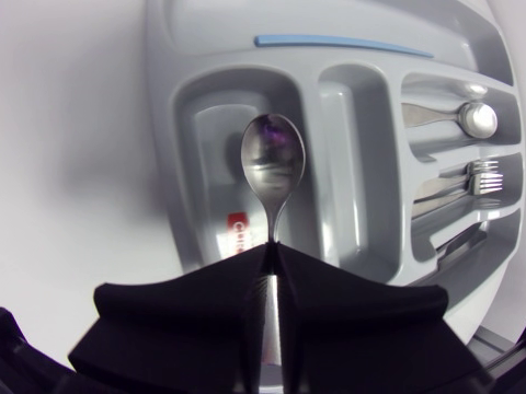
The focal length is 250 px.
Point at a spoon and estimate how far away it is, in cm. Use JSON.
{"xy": [271, 142], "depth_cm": 10.8}
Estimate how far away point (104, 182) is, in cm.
11.7
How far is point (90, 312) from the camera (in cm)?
11.7
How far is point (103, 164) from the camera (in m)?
0.116
